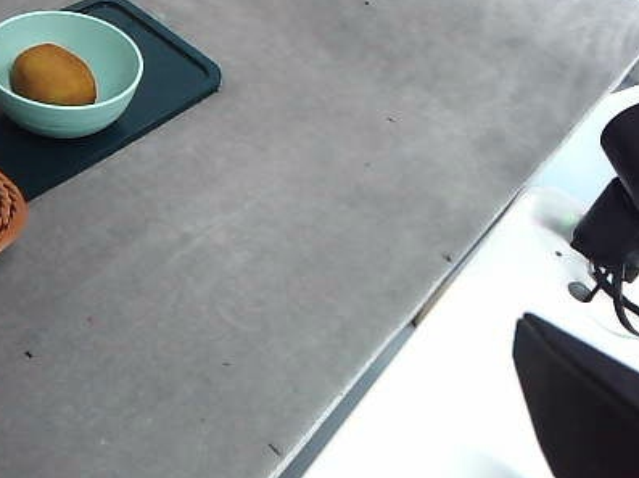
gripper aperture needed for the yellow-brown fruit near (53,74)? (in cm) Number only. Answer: 6.2
